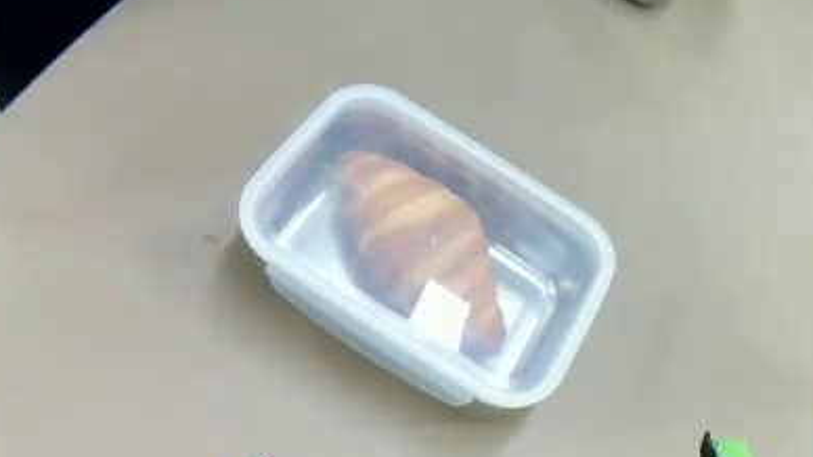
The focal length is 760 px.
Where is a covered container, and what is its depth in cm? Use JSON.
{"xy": [428, 242], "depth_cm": 41.9}
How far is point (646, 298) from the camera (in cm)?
49.6
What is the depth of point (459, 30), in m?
0.565
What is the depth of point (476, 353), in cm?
42.7
